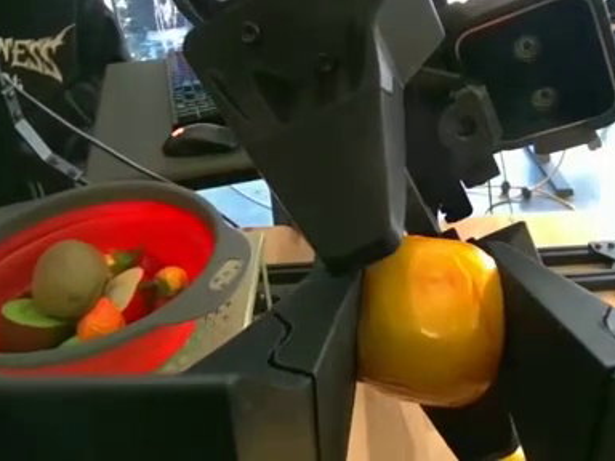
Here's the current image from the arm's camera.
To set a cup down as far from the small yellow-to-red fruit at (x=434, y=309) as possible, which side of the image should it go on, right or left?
Left
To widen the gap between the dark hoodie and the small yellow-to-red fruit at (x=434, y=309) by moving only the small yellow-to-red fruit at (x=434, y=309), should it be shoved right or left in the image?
Right
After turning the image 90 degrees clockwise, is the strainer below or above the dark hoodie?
Below
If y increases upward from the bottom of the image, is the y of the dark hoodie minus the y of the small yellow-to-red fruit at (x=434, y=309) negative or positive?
Positive
